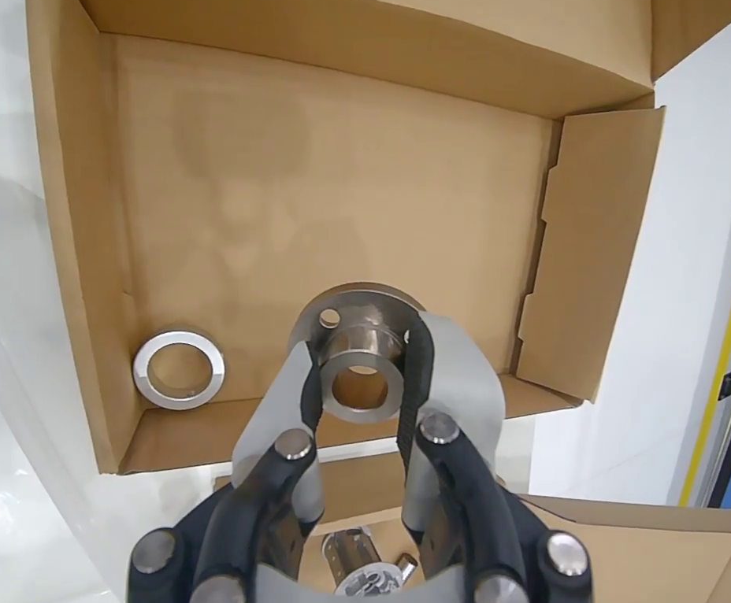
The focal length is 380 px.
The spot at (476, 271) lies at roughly 289 mm from the camera.
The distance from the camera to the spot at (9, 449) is 216 mm.
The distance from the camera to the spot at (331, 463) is 273 mm.
